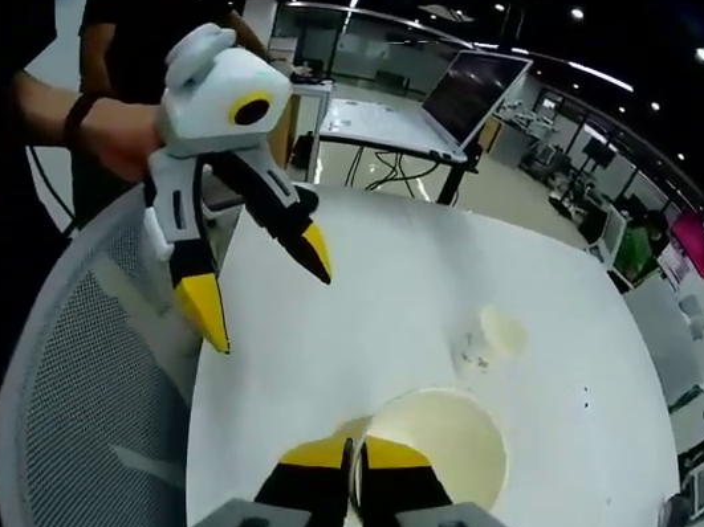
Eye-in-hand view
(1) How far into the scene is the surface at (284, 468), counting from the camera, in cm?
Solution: Looks like 7.5 centimetres.
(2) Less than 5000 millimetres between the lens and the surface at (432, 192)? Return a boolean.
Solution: True
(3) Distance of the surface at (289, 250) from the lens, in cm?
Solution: That's 23.3 centimetres.
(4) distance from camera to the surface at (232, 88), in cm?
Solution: I'd estimate 12.4 centimetres.
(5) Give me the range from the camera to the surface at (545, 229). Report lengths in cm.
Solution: About 249.7 centimetres from the camera.
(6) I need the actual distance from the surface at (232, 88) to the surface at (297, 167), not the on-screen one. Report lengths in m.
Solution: 2.155 metres
